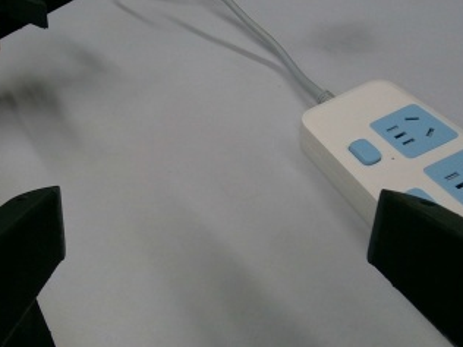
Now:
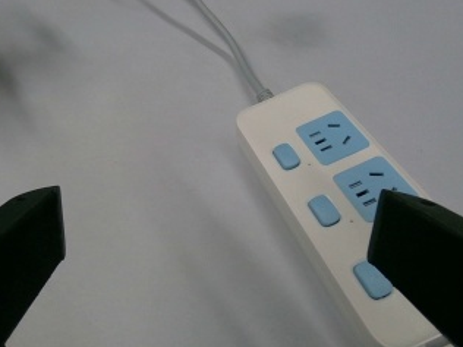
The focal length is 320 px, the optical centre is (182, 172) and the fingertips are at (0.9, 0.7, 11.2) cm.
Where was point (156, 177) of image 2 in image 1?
[214, 185]
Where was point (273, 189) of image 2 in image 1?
[353, 186]
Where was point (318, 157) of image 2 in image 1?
[402, 151]
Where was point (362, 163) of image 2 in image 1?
[454, 154]
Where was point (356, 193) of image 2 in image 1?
[456, 185]
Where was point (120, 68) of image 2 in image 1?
[165, 83]
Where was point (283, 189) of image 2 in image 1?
[368, 184]
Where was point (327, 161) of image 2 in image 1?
[413, 154]
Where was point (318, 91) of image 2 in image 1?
[386, 87]
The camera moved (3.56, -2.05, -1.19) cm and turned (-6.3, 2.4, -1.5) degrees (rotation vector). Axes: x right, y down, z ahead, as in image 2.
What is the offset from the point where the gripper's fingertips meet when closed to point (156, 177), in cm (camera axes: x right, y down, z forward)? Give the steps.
Match in image 1: (214, 185)
Lens distortion: small
With the camera's turn undone = (214, 185) rotated by (6.3, -2.4, 1.5) degrees = (201, 150)
Parallax in x = 201 - 156 = 45 px
Pixels from centre = 201 - 182 = 19 px
Depth = (focal length × move right - pixels from centre × move ahead) / parallax = (320 × 3.56 - 19 × (-1.19)) / 45 = (1139.2 - (-22.61)) / 45 = 1161.81 / 45 = 25.8 cm
Right of the camera = (x - centre x) × depth / focal length = (156 - 182) × 25.8 / 320 = -2.1 cm
Down from the camera = (y - centre y) × depth / focal length = (177 - 172) × 25.8 / 320 = 0.4 cm
From the fingertips = (right, down, depth) - fingertips = (-2.1, 0.4, 25.8) - (0.9, 0.7, 11.2) = (-3.0, -0.3, 14.6) cm
Between the fingers? no
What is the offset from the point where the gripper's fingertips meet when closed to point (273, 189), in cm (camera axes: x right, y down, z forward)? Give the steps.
Match in image 1: (353, 186)
Lens distortion: small
With the camera's turn undone = (353, 186) rotated by (6.3, -2.4, 1.5) degrees = (336, 155)
Parallax in x = 336 - 273 = 63 px
Pixels from centre = 336 - 182 = 154 px
Depth = (focal length × move right - pixels from centre × move ahead) / parallax = (320 × 3.56 - 154 × (-1.19)) / 63 = (1139.2 - (-183.26)) / 63 = 1322.46 / 63 = 21.0 cm
Right of the camera = (x - centre x) × depth / focal length = (273 - 182) × 21.0 / 320 = 6.0 cm
Down from the camera = (y - centre y) × depth / focal length = (189 - 172) × 21.0 / 320 = 1.1 cm
From the fingertips = (right, down, depth) - fingertips = (6.0, 1.1, 21.0) - (0.9, 0.7, 11.2) = (5.1, 0.4, 9.8) cm
Between the fingers? no
